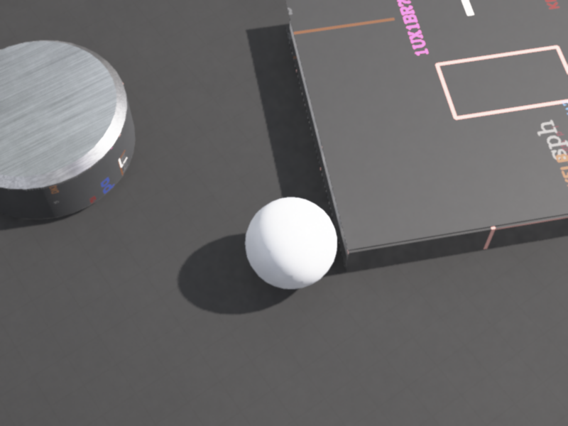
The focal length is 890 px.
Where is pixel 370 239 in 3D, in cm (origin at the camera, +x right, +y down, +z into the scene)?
(3.8, 1.2, 38.8)

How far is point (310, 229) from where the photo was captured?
370mm

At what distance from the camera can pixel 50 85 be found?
0.411 m

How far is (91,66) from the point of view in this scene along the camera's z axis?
0.417 m

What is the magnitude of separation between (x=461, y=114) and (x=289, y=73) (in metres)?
0.093

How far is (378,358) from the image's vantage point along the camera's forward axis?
38.1cm

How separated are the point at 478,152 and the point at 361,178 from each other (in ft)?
0.188

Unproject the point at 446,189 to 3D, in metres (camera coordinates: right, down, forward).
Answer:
(0.073, -0.010, 0.400)

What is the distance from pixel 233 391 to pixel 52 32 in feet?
0.734

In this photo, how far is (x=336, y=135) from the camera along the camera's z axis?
16.35 inches

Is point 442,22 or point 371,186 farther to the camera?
point 442,22

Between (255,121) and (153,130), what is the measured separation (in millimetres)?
51

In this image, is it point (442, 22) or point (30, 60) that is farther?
point (442, 22)

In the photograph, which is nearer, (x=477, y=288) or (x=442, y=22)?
(x=477, y=288)

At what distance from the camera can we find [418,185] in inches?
15.81

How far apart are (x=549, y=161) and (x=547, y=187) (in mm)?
15

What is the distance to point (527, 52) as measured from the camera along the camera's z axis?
1.447 feet

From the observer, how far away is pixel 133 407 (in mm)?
370

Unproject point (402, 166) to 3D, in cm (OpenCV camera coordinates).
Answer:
(5.4, -2.1, 40.7)

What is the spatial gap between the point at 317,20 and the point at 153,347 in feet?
0.608

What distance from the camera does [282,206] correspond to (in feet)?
1.232
